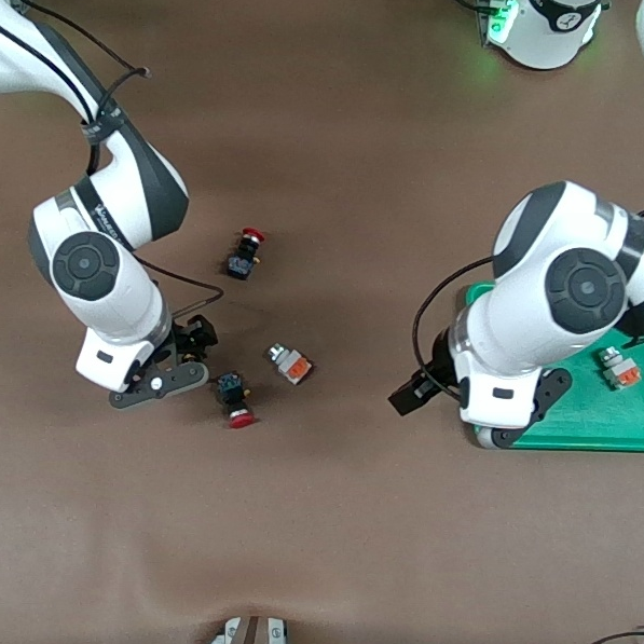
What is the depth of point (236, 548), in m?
0.994
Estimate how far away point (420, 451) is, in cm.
103.3
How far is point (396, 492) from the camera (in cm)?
101.4
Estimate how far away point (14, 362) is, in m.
1.094
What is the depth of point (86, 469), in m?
1.037
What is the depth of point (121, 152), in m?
0.758
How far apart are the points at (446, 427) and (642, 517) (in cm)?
29.5
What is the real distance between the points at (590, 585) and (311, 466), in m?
0.411
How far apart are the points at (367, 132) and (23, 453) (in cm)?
77.2
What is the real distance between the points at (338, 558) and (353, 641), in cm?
10.6
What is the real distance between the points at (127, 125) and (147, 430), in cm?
49.3
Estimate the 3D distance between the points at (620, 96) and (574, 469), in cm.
66.8
